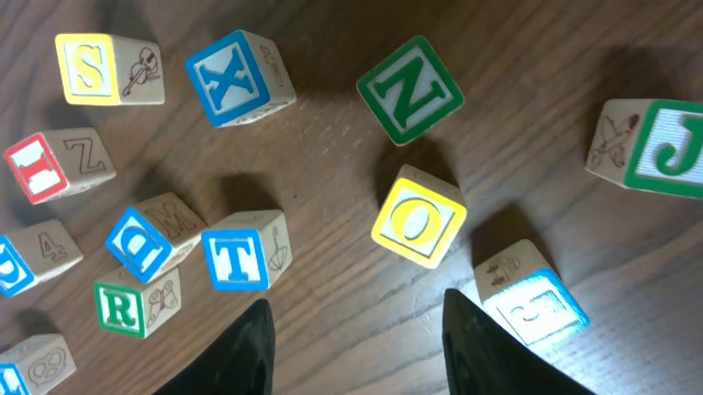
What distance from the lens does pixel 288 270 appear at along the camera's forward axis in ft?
0.64

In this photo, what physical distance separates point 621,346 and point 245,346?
0.18 m

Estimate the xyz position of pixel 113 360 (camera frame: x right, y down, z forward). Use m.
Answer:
(-0.161, 0.114, 0.243)

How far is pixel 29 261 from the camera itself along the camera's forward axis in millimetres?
197

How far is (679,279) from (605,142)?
7.5 cm

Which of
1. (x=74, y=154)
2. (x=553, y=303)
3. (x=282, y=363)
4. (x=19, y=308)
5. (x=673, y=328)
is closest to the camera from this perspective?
(x=553, y=303)

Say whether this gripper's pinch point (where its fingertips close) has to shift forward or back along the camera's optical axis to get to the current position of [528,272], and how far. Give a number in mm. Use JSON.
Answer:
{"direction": "forward", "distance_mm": 44}

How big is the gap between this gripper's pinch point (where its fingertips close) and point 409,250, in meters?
0.06

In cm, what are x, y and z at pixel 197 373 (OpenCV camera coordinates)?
(-2.6, 3.1, 6.1)

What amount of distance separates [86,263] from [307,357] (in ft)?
0.51

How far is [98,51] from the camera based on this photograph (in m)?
0.15

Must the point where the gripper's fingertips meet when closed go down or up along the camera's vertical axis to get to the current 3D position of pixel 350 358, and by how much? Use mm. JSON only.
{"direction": "down", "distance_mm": 57}

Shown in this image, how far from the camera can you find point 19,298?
24.9 centimetres

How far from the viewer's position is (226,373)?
0.206 ft

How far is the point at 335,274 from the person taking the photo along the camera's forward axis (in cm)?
18.9

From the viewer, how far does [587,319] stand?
136 millimetres

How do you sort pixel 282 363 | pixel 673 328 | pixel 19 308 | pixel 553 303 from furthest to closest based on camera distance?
pixel 19 308, pixel 282 363, pixel 673 328, pixel 553 303

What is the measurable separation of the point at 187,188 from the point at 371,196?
103 mm

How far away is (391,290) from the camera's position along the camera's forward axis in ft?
0.60

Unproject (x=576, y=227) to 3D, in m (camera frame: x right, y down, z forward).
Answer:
(0.101, 0.014, 0.157)

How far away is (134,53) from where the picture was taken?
16.3 cm

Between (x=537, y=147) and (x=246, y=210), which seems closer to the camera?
(x=537, y=147)

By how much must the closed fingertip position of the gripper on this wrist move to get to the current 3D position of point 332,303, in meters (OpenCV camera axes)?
(-0.008, 0.024, 0.099)

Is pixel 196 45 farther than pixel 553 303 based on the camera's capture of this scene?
Yes

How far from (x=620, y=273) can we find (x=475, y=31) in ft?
0.41

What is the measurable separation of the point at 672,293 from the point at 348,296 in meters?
0.15

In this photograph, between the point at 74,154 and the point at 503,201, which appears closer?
the point at 503,201
